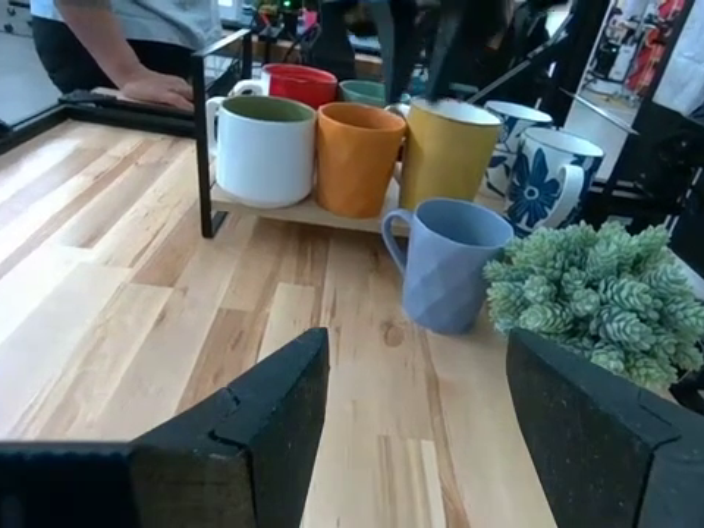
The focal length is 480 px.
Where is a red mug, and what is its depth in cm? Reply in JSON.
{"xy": [304, 82], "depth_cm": 55.1}
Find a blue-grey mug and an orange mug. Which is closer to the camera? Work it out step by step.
Blue-grey mug: at (452, 261), depth ≈ 39.1 cm
Orange mug: at (358, 156), depth ≈ 45.8 cm
Compare the depths: 39.1 < 45.8
Closer to the camera: blue-grey mug
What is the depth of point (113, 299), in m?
0.397
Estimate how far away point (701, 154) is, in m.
0.765
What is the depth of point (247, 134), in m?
0.439
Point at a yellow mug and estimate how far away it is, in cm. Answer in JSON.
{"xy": [445, 151], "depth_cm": 45.8}
